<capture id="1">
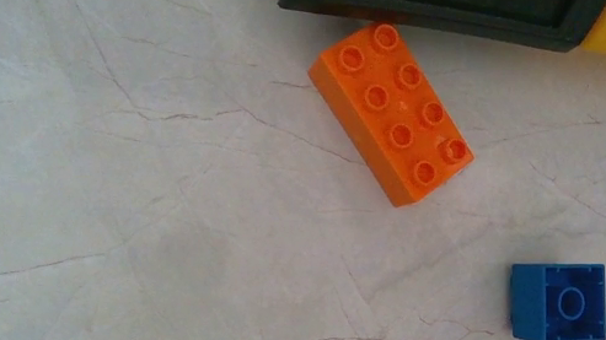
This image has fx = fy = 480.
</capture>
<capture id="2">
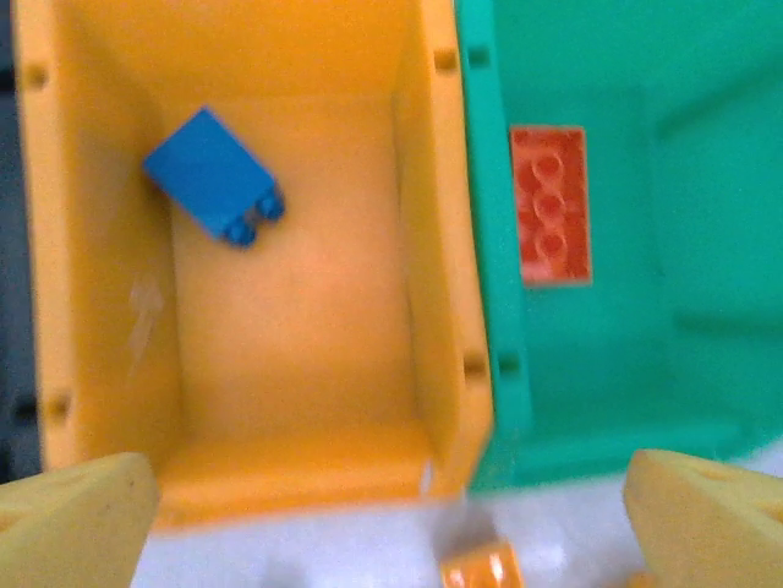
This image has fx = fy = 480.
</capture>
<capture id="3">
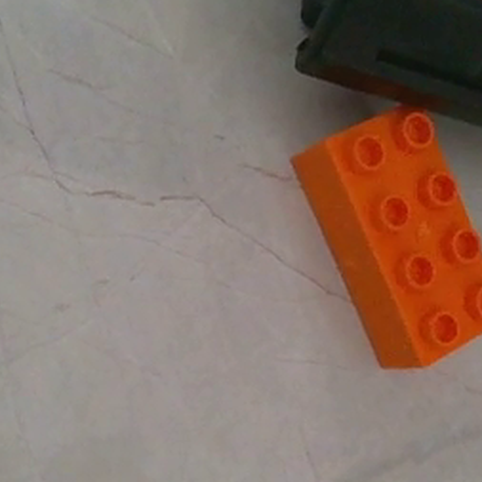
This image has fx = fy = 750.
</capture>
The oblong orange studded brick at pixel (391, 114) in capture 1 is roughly four centimetres across.
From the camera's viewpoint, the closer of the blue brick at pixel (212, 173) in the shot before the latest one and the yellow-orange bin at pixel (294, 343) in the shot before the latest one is the blue brick.
